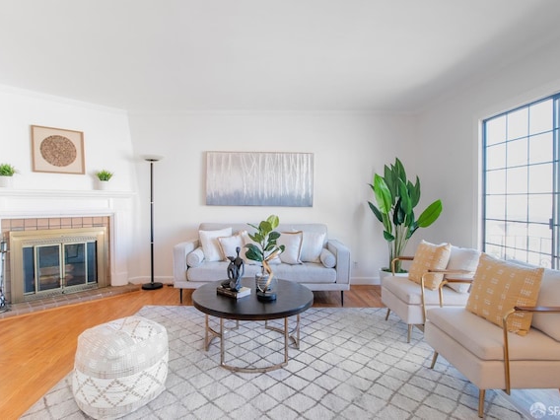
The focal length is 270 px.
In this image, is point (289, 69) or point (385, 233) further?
point (385, 233)

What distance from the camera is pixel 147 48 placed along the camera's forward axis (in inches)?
96.6

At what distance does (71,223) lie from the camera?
3.69m

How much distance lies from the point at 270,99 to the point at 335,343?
3030 mm

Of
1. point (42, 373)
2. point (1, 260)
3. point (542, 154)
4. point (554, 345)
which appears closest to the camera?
point (554, 345)

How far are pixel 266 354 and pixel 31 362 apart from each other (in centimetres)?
186

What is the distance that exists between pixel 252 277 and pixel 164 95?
2.59 m

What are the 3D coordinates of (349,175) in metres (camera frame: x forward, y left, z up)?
(4.27, -1.09, 0.53)

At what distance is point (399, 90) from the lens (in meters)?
3.37

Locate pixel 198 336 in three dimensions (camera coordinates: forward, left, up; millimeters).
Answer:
(2558, 761, -1187)

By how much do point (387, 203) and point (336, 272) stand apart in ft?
3.65

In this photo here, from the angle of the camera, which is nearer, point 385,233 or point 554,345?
point 554,345

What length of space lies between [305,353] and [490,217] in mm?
2468

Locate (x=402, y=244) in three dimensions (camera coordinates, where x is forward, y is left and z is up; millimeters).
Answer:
(3786, -1708, -473)

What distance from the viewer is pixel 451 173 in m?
3.51

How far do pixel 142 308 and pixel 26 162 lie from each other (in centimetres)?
232

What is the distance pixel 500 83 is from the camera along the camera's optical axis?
2763 mm

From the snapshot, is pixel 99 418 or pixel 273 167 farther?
pixel 273 167

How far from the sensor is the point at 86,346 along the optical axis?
1.67 metres

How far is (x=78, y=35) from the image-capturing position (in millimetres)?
2251

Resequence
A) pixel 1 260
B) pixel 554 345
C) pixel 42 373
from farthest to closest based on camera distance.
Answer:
pixel 1 260 > pixel 42 373 > pixel 554 345

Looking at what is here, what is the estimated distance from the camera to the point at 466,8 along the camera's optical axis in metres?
1.90

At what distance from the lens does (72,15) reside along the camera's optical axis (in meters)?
2.00
